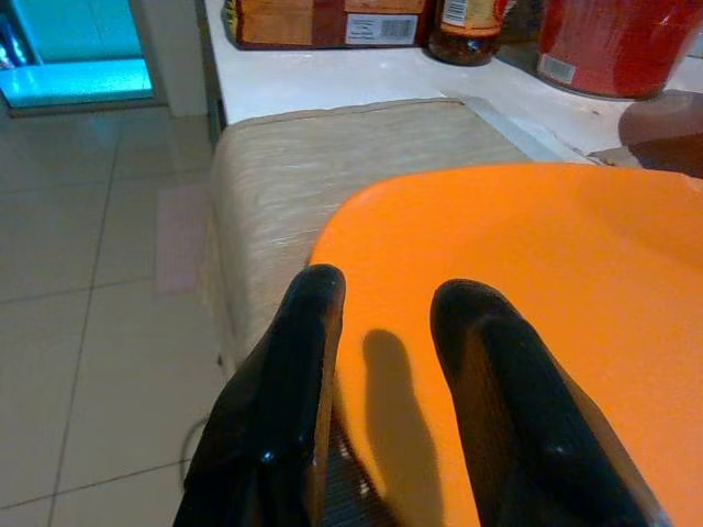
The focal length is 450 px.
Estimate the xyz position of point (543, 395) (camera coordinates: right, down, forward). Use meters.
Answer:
(0.027, 0.019, 0.063)

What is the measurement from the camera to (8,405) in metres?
0.871

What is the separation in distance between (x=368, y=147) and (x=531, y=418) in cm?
22.1

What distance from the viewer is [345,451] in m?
0.128

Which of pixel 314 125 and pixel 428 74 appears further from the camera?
pixel 428 74

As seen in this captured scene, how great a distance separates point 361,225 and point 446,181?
2.03 inches

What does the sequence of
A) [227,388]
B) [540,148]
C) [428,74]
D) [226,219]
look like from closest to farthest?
[227,388]
[226,219]
[540,148]
[428,74]

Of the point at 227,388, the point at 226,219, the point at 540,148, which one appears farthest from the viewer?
the point at 540,148

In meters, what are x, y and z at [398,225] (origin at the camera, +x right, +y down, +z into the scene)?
(0.018, -0.016, 0.190)

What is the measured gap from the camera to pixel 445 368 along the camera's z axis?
0.097m

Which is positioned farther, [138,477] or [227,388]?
[138,477]

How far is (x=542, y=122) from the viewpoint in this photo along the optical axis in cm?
30.8

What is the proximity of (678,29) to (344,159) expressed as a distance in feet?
0.842

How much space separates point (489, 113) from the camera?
1.010 ft

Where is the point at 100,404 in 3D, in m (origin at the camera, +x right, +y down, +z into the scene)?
(-0.513, 0.284, 0.881)

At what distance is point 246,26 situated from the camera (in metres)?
0.365

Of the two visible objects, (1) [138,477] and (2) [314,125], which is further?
(1) [138,477]

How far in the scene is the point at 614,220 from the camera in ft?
0.693

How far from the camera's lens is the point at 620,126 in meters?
0.306

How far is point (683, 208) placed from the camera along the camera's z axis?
8.40 inches

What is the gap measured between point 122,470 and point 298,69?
0.792 meters

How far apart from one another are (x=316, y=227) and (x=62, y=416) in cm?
92.0

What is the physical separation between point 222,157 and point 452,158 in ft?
0.450
